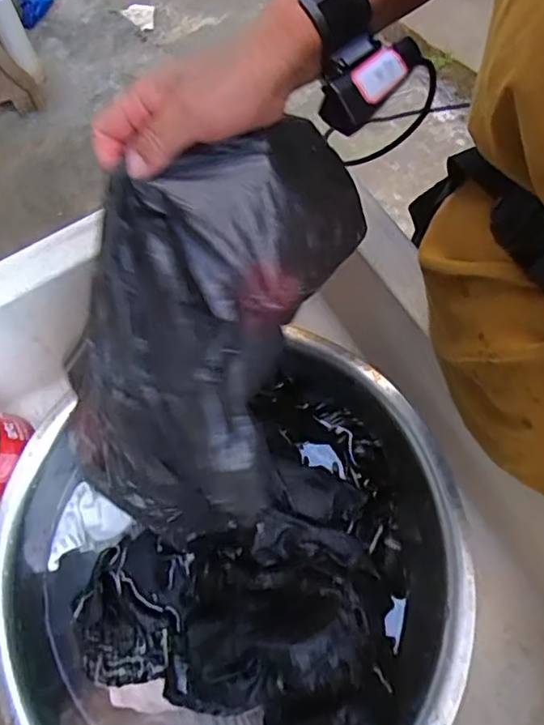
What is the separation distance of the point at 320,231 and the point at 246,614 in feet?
1.156

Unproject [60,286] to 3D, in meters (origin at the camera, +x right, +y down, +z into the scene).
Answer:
(-0.201, -0.077, 0.541)

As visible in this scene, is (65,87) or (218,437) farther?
(65,87)

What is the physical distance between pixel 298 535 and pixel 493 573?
0.672ft

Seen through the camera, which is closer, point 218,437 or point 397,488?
point 218,437

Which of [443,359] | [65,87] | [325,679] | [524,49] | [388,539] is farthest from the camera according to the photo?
[65,87]

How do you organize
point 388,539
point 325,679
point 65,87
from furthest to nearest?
point 65,87
point 388,539
point 325,679

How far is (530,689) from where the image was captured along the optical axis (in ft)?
1.913

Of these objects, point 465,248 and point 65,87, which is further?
point 65,87

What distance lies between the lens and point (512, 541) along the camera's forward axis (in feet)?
2.042

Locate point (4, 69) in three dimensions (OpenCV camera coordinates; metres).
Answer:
(-0.702, -0.771, 1.375)

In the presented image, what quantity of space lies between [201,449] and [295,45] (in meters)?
0.230

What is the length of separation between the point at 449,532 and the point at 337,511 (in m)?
0.105

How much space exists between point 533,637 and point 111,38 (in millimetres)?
1772

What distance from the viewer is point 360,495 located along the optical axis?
1.980 ft

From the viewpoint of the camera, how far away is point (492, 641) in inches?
23.93

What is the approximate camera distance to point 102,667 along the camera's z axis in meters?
0.578

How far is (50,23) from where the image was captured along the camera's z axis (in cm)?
163.9

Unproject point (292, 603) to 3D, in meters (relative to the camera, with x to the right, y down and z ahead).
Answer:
(0.017, 0.194, 0.544)

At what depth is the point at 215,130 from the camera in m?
0.315

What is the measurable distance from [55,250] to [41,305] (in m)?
0.058

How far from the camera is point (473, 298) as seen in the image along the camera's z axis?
0.312m

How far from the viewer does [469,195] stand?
326 millimetres
